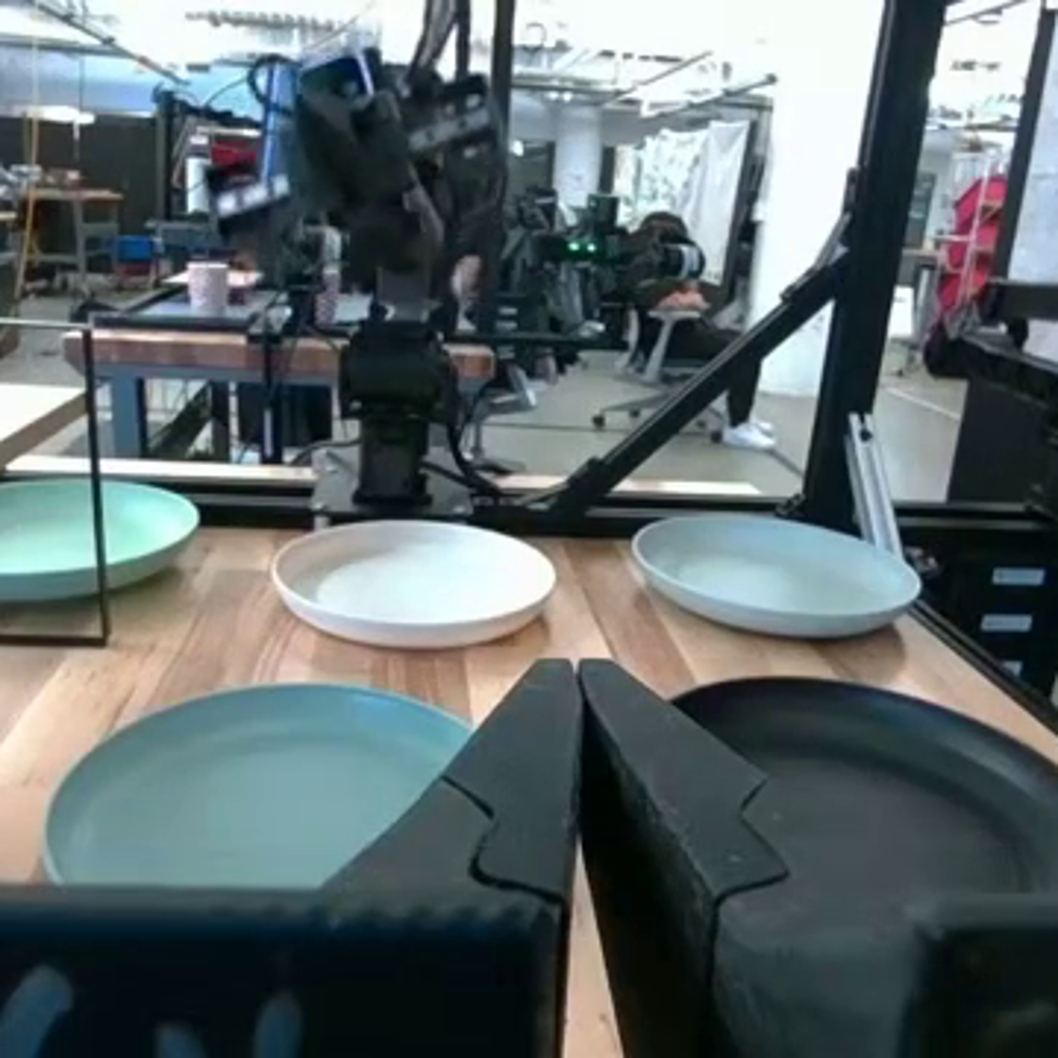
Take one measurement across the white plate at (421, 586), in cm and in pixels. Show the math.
Physical span ~ 18.3 cm
Opposite edges: (274, 584), (553, 584)
Apparent span = 553 - 274 = 279 px
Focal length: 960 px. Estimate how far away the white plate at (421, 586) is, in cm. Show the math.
Depth = focal length * physical span / apparent span = 960 * 18.3 / 279 = 63.0 cm
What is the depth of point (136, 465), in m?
0.848
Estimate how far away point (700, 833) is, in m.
0.066
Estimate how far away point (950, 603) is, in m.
0.835
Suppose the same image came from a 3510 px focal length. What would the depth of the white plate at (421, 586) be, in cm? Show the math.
Depth = focal length * physical span / apparent span = 3510 * 18.3 / 279 = 230.2 cm
